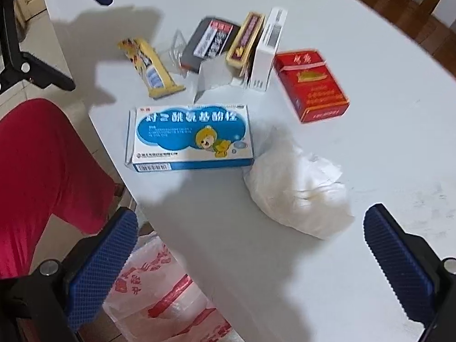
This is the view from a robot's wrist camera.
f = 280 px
Measured from the camera, the white plastic bag seen at (154, 304) is 553 mm away.
Tip to tip, the small carton seen at (167, 137) measures about 113 mm.
